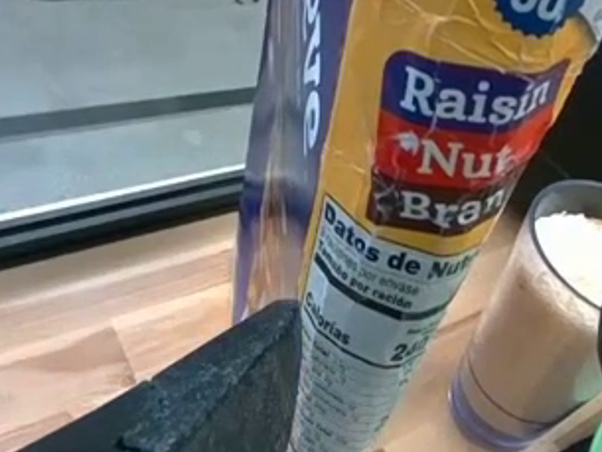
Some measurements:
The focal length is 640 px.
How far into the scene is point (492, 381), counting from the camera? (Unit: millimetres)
about 319 millimetres
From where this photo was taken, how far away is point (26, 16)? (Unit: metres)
about 1.944 metres
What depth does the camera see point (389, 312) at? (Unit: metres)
about 0.112 metres
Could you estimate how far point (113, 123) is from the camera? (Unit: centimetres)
about 170.6 centimetres
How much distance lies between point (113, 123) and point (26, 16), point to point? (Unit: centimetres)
about 51.5 centimetres
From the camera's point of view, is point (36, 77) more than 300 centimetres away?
nope
